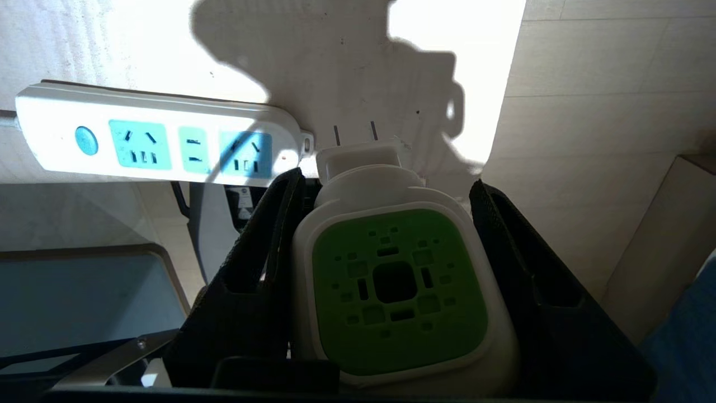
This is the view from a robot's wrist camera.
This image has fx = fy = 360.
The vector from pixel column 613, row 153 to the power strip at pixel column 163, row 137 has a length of 131 cm.
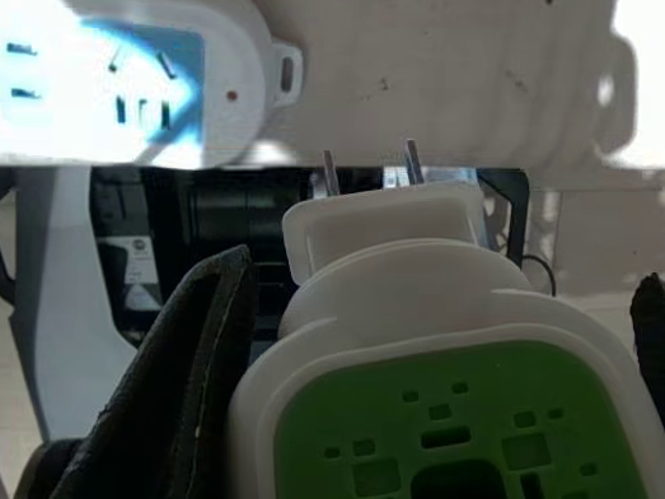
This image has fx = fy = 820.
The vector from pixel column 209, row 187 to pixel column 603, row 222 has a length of 57 cm.
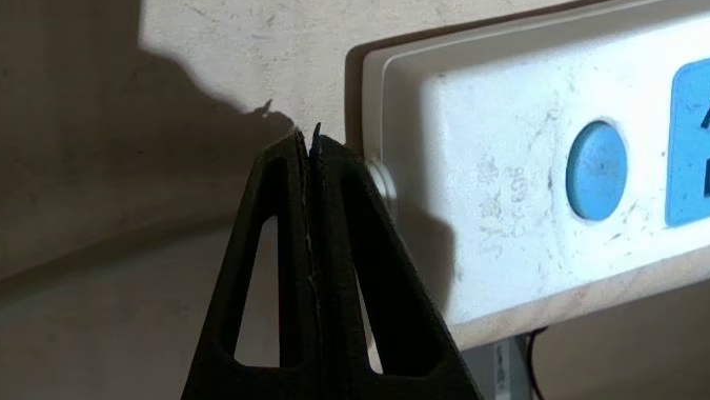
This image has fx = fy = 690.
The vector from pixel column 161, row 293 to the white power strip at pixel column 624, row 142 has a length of 11 cm.
